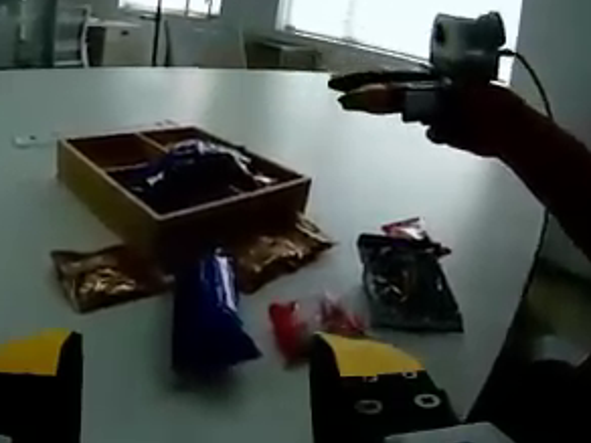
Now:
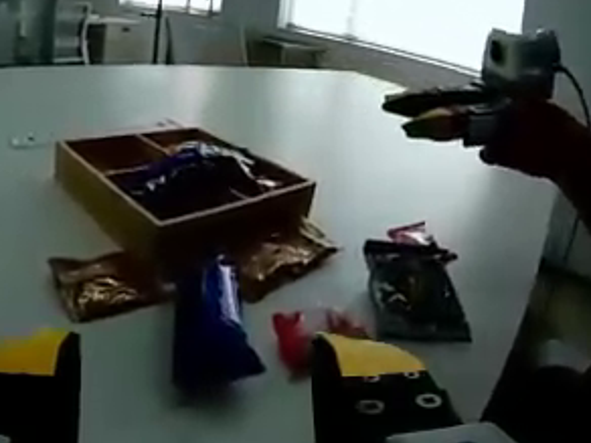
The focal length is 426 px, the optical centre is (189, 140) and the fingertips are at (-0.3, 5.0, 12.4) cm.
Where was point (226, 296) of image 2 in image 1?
[223, 286]
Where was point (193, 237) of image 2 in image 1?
[191, 231]
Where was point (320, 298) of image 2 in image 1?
[315, 288]
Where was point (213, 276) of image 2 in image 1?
[210, 267]
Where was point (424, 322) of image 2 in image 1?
[417, 313]
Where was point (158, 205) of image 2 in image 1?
[158, 200]
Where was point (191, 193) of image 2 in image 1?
[189, 188]
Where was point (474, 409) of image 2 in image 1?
[467, 401]
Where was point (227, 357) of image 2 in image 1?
[225, 344]
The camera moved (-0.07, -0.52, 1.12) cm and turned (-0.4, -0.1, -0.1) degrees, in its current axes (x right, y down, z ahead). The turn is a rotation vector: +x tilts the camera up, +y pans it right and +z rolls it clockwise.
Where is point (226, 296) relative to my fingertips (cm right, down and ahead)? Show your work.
Match in image 1: (223, 286)
Lens distortion: too large to triangulate
Estimated depth ≈ 24.3 cm
Right of the camera ≈ 2.2 cm
Down from the camera ≈ 9.4 cm
From the fingertips = (right, down, depth) − fingertips = (2.2, 9.4, 24.3) − (-0.3, 5.0, 12.4) = (2.5, 4.4, 11.9) cm
Between the fingers? no
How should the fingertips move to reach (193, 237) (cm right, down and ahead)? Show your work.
Match in image 1: (191, 231)
Lens distortion: small
With the camera's turn undone = (191, 231) rotated by (0.4, 0.1, 0.1) degrees = (192, 228)
Shift in y = 228 − 237 = -9 px, too small to triangulate
Estimated depth ≈ 33.6 cm
Right of the camera ≈ 0.3 cm
Down from the camera ≈ 7.8 cm
From the fingertips = (right, down, depth) − fingertips = (0.3, 7.8, 33.6) − (-0.3, 5.0, 12.4) = (0.6, 2.8, 21.2) cm
Between the fingers? no
